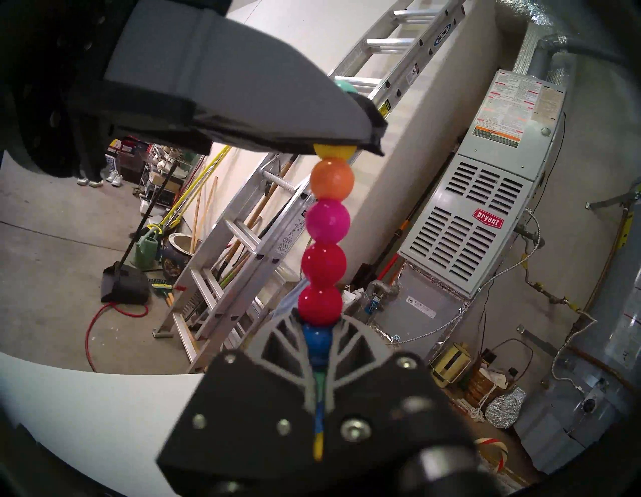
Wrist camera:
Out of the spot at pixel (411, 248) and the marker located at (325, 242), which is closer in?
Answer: The marker located at (325, 242)
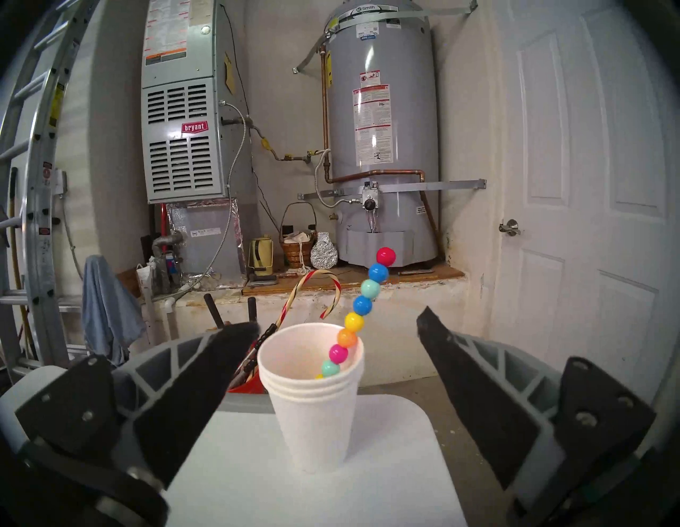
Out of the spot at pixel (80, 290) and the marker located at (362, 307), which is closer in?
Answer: The marker located at (362, 307)
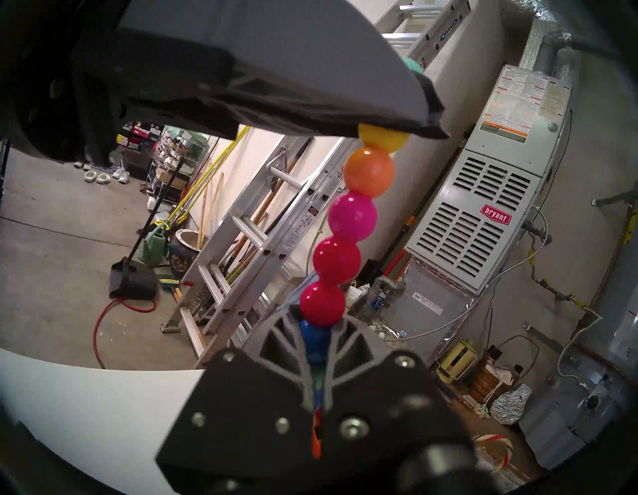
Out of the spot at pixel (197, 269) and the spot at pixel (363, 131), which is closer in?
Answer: The spot at pixel (363, 131)
